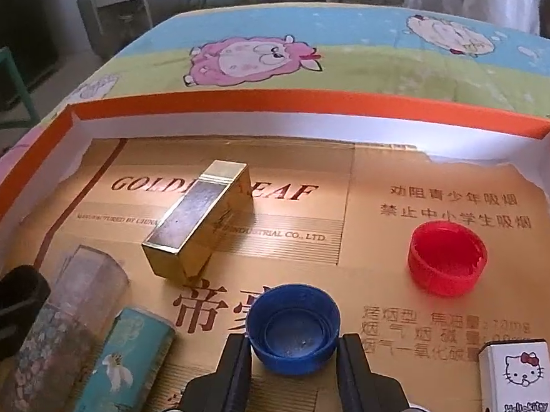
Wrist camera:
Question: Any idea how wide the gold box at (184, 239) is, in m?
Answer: About 0.023 metres.

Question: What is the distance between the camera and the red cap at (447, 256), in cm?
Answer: Approximately 14.5 centimetres.

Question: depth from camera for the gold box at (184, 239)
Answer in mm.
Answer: It's roughly 139 millimetres from the lens.

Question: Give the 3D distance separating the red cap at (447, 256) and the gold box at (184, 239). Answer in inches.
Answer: Around 4.0 inches.

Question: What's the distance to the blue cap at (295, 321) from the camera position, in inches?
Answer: It's roughly 5.1 inches from the lens.

